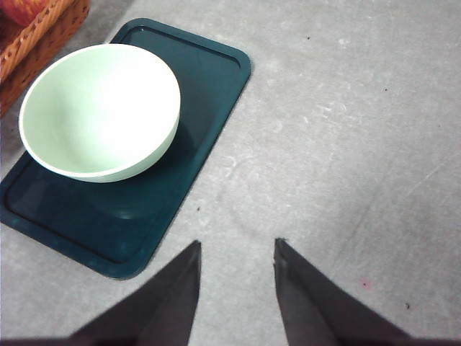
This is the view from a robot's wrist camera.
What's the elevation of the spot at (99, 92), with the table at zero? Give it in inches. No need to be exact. 1 inch
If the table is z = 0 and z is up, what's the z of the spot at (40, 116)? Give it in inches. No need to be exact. 2 inches
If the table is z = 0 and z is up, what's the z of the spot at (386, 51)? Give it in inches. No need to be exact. 0 inches
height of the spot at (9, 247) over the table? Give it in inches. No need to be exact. 0 inches
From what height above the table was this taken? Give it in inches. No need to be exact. 12 inches
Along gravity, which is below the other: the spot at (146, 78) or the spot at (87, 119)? The spot at (87, 119)
